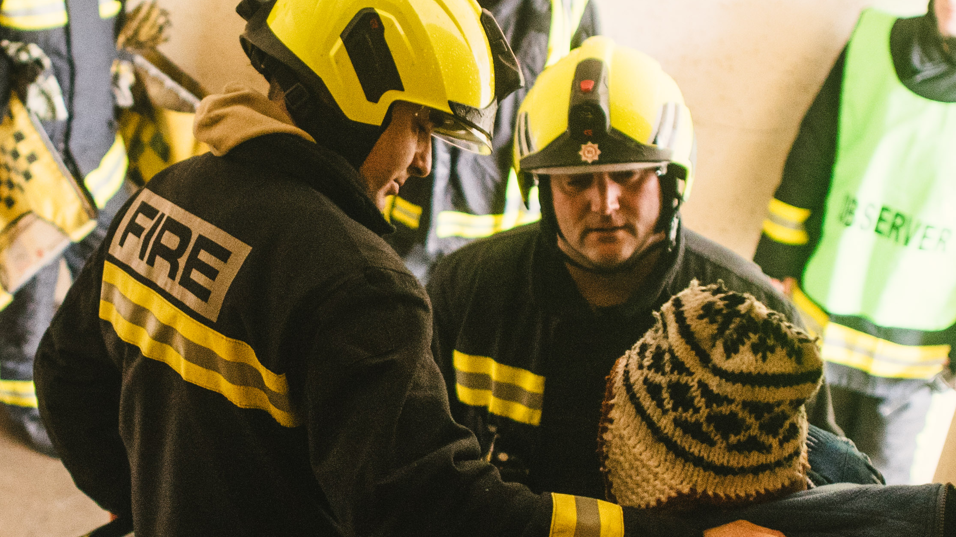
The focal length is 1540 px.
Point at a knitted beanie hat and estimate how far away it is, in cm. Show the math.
Pixel: (709, 402)
Edge pixels: (616, 500), (789, 320)
Apparent size = √((789 - 616)² + (500 - 320)²) = 250 px
Physical size ≈ 25.1 cm
Distance from the camera = focal length · physical size / apparent size = 1540 · 25.1 / 250 = 154.6 cm
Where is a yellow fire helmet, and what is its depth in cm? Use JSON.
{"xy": [382, 37], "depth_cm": 180.8}
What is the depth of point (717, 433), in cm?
155.5
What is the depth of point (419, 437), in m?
1.62
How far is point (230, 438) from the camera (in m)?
1.80
